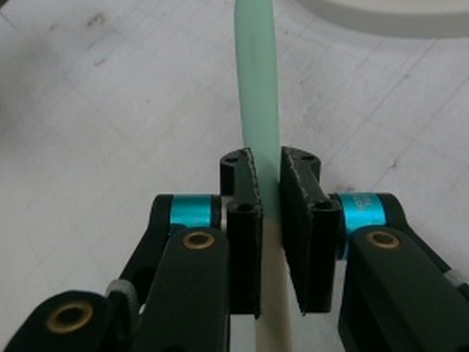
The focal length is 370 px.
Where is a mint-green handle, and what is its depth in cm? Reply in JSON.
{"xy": [251, 18], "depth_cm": 12.8}
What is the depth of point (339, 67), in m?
0.16
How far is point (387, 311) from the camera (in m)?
0.05
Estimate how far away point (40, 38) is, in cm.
31.1
